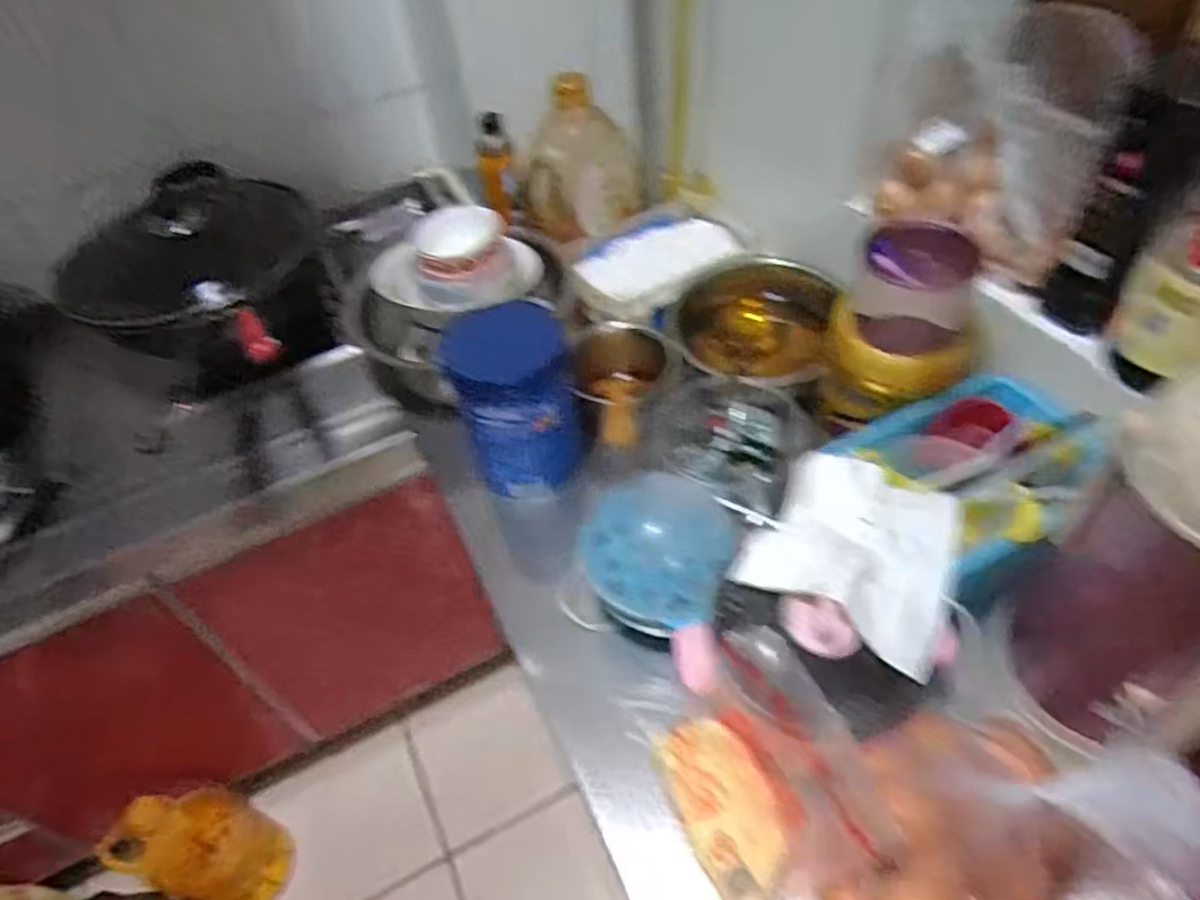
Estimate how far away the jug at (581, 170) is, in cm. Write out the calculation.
Opposite edges: (574, 71), (574, 246)
True size ≈ 23.5 cm
Size in the image = 246 - 71 = 175 px
Focal length ≈ 740 px
Distance = focal length × true size / size in the image = 740 × 23.5 / 175 = 99.4 cm
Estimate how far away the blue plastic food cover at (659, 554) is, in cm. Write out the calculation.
Opposite edges: (659, 471), (659, 639)
True size ≈ 16.0 cm
Size in the image = 639 - 471 = 168 px
Distance = focal length × true size / size in the image = 740 × 16.0 / 168 = 70.5 cm
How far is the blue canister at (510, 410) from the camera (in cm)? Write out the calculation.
Opposite edges: (490, 306), (541, 496)
True size ≈ 21.5 cm
Size in the image = √((541 - 490)² + (496 - 306)²) = 197 px
Distance = focal length × true size / size in the image = 740 × 21.5 / 197 = 80.8 cm
